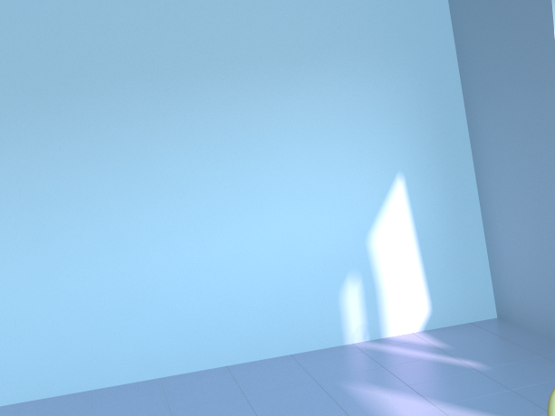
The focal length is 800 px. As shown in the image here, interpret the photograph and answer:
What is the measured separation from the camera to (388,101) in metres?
4.99

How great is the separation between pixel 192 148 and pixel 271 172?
1.59 feet

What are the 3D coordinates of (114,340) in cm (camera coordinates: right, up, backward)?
(-93, -76, -466)

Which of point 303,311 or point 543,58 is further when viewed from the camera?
point 303,311

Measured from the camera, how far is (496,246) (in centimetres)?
493

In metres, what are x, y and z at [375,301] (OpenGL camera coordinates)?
(0.60, -0.58, -4.90)

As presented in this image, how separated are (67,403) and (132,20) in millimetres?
2196

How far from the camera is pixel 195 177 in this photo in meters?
4.72

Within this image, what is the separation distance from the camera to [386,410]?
12.2 ft

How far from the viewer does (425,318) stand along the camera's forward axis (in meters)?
4.97

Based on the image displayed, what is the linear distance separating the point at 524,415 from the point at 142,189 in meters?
2.44

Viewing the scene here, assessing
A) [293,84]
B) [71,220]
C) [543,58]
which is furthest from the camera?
[293,84]

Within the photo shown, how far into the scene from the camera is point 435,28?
5.09m

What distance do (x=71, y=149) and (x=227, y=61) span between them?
3.41 ft

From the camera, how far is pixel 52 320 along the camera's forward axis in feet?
15.1

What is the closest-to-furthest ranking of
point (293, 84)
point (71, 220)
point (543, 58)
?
point (543, 58) < point (71, 220) < point (293, 84)

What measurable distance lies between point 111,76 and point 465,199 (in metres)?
2.29

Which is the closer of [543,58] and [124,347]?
[543,58]

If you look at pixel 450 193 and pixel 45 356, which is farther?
pixel 450 193

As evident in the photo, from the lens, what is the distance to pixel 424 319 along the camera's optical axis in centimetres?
497

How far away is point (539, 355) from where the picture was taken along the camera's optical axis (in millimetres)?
4197

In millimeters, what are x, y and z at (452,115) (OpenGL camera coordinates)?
(1114, 592, -5073)

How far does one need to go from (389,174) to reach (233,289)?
1.20 meters
